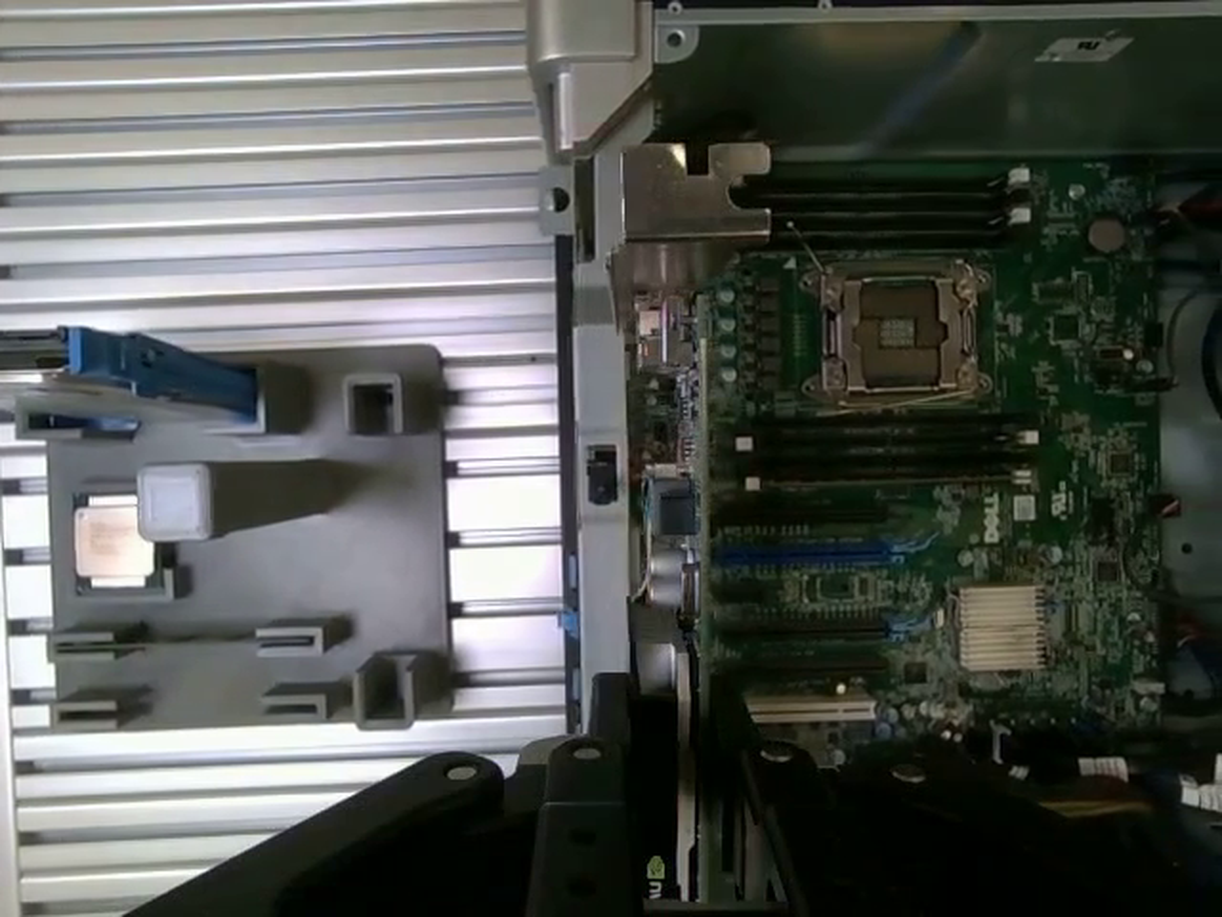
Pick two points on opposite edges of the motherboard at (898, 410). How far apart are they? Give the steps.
Physical size ≈ 30.4 cm
Edge pixels: (887, 166), (914, 736)
Size in pixels = √((914 - 887)² + (736 - 166)²) = 571 px
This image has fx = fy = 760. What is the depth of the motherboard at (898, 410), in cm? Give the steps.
Depth = focal length × physical size / size in pixels = 760 × 30.4 / 571 = 40.5 cm
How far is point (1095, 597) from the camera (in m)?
0.404
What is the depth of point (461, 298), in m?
0.419
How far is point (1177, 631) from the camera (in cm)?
40.0
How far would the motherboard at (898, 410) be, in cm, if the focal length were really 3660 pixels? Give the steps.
Depth = focal length × physical size / size in pixels = 3660 × 30.4 / 571 = 194.9 cm
